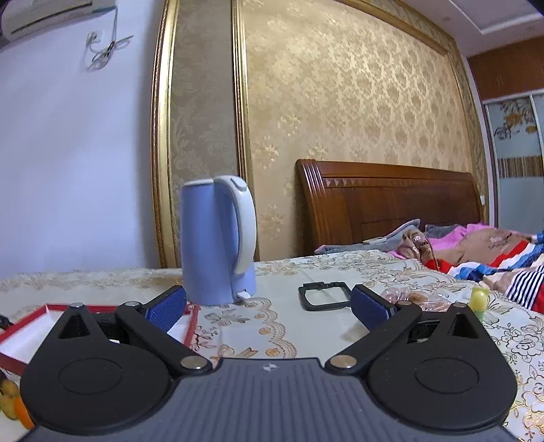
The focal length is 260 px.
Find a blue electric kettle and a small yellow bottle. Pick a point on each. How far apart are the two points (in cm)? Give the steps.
Blue electric kettle: at (218, 226), depth ≈ 44.4 cm
Small yellow bottle: at (478, 301), depth ≈ 25.5 cm
Gap in the image plane ≈ 39.8 cm
Depth gap = 44.4 − 25.5 = 18.9 cm
Distance = √(gap in the image plane² + depth gap²) = √(39.8² + 18.9²) = 44.1 cm
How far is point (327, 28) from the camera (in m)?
1.192
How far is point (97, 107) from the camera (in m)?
0.874
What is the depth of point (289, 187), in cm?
116.6
